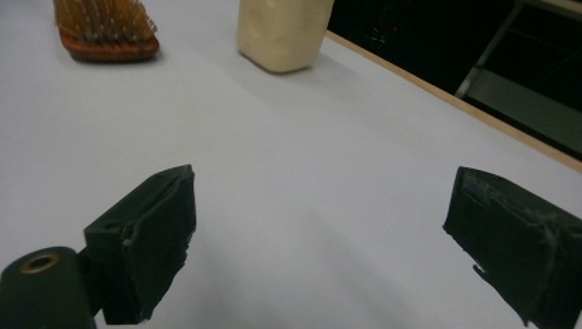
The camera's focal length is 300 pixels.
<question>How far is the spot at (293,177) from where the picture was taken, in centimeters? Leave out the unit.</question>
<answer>22.5</answer>
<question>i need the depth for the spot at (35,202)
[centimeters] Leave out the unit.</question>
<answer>16.3</answer>
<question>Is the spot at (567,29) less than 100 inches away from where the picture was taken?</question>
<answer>yes</answer>
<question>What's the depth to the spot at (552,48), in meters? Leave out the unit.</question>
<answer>1.326</answer>
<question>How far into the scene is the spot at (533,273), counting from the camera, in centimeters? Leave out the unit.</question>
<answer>6.3</answer>
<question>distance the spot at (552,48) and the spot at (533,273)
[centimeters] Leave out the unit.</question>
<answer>177.2</answer>
